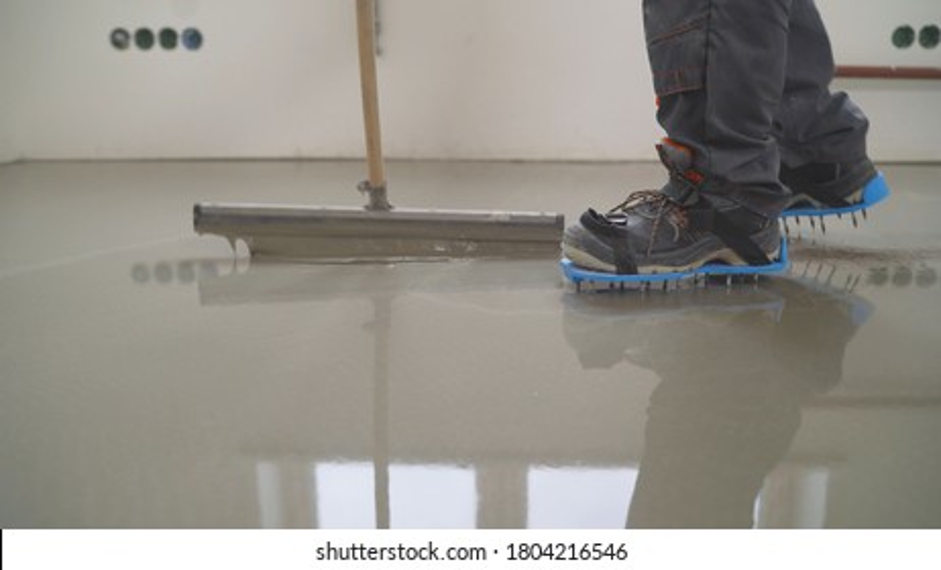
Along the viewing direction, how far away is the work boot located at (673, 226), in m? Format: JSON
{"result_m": 1.4}
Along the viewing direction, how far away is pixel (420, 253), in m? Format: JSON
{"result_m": 1.6}
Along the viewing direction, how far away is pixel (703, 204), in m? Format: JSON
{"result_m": 1.4}
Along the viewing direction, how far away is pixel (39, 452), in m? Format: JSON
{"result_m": 1.0}
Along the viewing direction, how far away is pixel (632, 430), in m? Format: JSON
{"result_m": 1.1}
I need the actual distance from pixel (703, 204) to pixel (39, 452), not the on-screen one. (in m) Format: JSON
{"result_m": 0.9}
